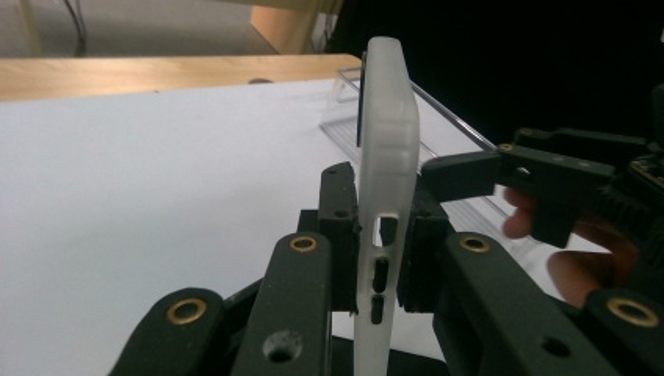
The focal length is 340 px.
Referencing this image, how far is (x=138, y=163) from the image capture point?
28.5 centimetres

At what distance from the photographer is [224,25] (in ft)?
6.69

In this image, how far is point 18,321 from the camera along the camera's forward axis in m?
0.18

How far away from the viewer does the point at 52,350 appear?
0.18 m

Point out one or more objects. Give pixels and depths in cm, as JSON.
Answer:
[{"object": "translucent phone case", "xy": [387, 118], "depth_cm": 7.5}]

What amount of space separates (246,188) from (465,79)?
953 millimetres

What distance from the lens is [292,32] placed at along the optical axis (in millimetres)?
1897

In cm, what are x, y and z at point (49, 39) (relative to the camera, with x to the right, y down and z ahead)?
(-113.6, -59.6, 135.6)

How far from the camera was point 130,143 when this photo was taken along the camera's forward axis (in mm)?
297

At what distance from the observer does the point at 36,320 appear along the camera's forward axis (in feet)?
0.61

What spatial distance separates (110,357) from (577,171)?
0.839 ft

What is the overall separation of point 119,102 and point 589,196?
375 millimetres

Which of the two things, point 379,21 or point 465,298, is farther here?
point 379,21

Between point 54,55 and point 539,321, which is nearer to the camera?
point 539,321

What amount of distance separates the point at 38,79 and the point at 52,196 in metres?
0.18

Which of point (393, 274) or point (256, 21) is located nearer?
point (393, 274)

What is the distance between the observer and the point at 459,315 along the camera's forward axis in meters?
0.07

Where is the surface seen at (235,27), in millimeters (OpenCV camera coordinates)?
(-589, -982, 2066)
